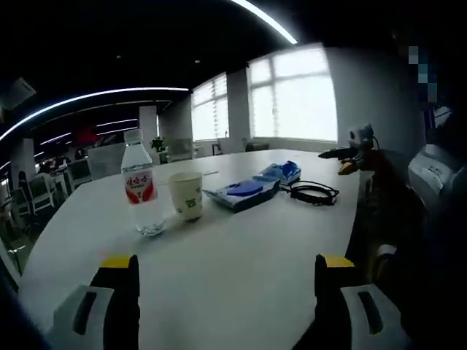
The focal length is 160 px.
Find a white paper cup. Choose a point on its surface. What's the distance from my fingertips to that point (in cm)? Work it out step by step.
Where the fingertips would meet: pixel (228, 245), depth ≈ 12.4 cm
White paper cup: pixel (185, 185), depth ≈ 25.7 cm
Forward = object depth - fingertip depth = 25.7 - 12.4 = 13.3 cm
Right of the fingertips ≈ -7.6 cm
Down from the fingertips ≈ -5.1 cm
Straight-line distance = √(forward² + right² + down²) = √(13.3² + (-7.6)² + (-5.1)²) = 16.1 cm
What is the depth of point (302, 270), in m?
0.153
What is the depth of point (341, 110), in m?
1.658
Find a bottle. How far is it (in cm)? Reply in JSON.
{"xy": [144, 204], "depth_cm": 21.3}
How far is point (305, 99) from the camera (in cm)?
210.2
